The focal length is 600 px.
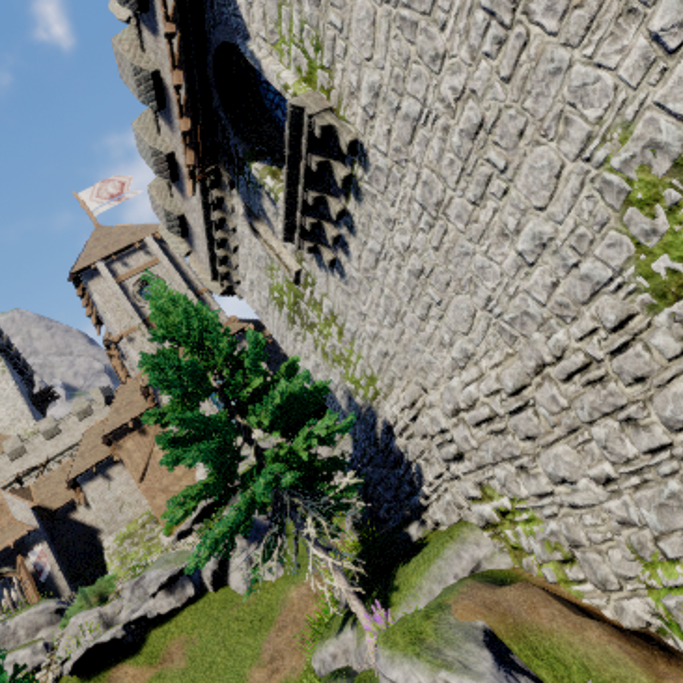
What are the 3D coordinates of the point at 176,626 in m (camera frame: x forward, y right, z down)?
(21.62, -5.73, 9.65)

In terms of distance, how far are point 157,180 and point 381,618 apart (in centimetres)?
1616

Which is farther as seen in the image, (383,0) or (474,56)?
(383,0)

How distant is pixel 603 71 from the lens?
596 cm

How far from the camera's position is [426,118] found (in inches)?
333

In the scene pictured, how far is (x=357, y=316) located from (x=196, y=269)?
10.3 meters

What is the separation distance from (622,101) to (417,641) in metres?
7.56

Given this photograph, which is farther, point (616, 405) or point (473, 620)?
point (473, 620)

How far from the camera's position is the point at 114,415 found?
35.7 m

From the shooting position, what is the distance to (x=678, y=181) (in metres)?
6.03

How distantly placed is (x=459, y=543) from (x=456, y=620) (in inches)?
127

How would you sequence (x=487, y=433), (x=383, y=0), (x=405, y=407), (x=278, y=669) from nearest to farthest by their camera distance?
(x=383, y=0) → (x=487, y=433) → (x=405, y=407) → (x=278, y=669)

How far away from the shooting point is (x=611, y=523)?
9.17 metres

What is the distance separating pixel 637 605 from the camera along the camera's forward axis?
9182 mm

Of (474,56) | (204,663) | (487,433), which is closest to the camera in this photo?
(474,56)

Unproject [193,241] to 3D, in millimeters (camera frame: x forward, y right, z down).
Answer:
(21351, -5431, -3721)

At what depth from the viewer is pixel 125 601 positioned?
2180 cm

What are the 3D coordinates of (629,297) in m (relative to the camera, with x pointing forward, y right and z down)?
(7.37, 3.51, -0.57)

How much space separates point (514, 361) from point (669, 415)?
9.00 feet

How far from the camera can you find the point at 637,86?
19.0ft

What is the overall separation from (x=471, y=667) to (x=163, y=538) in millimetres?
27414

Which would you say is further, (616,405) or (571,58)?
(616,405)

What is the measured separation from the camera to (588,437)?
29.1 feet
